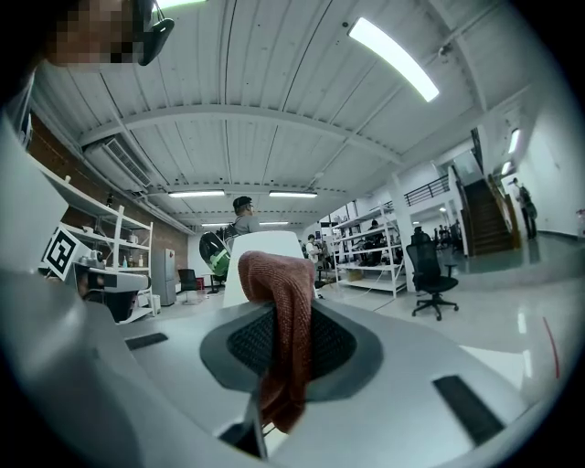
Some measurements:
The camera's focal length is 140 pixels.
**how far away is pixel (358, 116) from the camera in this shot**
Approx. 1.58 m.

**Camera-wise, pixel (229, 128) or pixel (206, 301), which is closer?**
Pixel (229, 128).

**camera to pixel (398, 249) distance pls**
Approx. 2.93 m.

